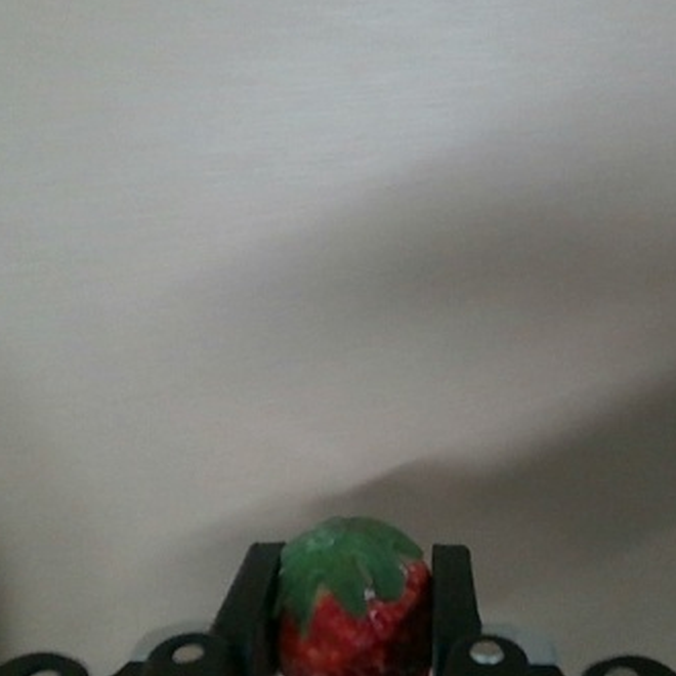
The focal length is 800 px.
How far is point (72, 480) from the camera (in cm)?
19.5
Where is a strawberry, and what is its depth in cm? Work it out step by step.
Location: (355, 578)
Edges: (279, 615), (429, 615)
Span in pixels = 429 − 279 = 150 px
Physical span ≈ 2.6 cm
Distance = focal length × physical span / span in pixels = 800 × 2.6 / 150 = 13.9 cm
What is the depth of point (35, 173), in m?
0.183
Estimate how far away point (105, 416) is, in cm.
19.1
